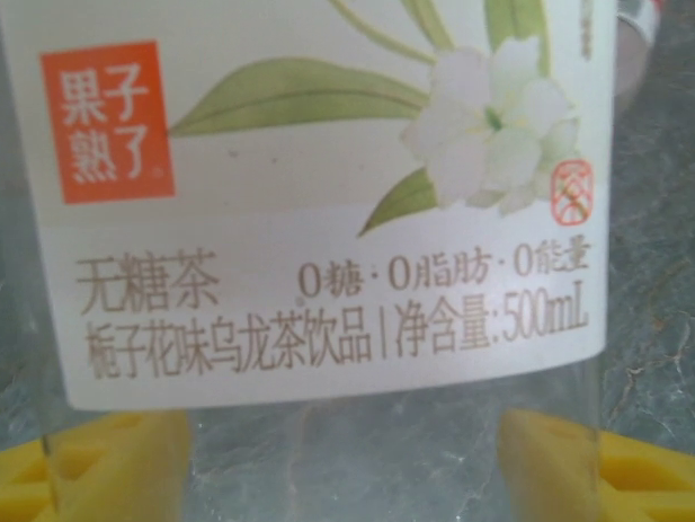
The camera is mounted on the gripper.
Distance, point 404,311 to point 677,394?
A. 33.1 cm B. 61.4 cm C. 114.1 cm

A.

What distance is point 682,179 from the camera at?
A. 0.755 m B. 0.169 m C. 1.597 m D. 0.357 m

D.

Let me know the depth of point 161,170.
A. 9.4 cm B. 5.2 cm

B.

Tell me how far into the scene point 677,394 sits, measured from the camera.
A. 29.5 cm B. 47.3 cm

A.

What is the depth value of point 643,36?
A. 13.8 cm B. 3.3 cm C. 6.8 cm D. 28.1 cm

D.

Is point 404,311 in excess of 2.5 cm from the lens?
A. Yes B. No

A.

